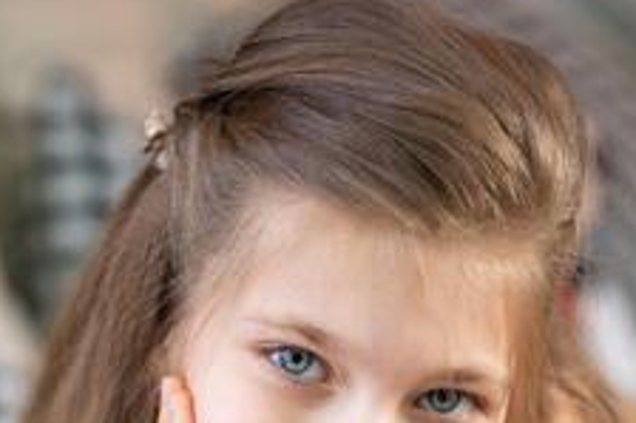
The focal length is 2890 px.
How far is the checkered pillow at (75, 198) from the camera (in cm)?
168.9
